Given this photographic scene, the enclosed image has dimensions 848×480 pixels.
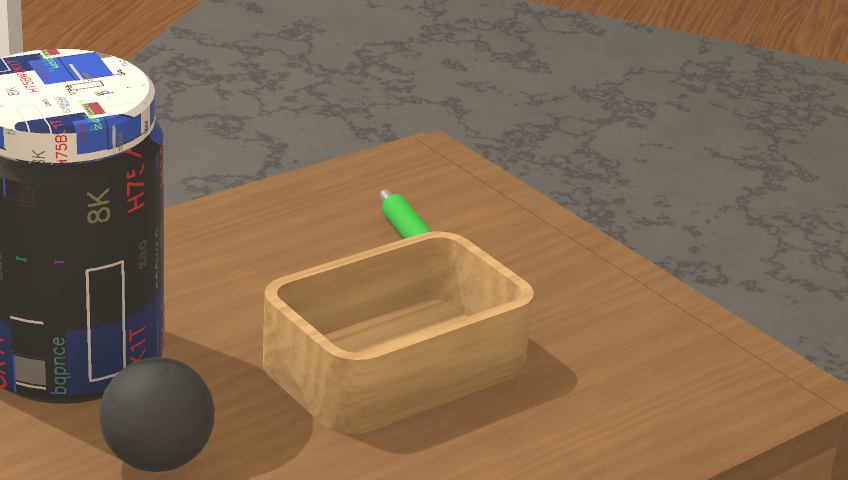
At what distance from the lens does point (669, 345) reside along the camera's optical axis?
0.730 meters

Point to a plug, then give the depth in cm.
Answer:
[402,215], 78.6 cm

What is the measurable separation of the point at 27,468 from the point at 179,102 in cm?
94.4

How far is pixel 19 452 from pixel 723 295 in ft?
2.581

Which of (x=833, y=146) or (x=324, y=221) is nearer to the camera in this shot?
(x=324, y=221)

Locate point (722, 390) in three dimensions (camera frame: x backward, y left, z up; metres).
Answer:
(-0.704, -0.116, -0.058)

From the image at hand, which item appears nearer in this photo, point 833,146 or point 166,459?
point 166,459

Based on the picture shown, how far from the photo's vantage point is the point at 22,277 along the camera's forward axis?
63.4 centimetres

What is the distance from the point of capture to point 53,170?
0.616m

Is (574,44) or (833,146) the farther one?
(574,44)

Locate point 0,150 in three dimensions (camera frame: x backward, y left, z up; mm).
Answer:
(-615, 144, 30)

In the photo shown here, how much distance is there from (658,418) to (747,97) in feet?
3.269

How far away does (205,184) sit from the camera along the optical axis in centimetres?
143.0

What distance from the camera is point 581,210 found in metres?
1.435

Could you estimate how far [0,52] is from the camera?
2.201 metres

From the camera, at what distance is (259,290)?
0.745 meters

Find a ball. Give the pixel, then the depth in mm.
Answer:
(157, 414), 612 mm

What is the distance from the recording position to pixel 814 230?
1.433m

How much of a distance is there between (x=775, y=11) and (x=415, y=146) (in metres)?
2.682
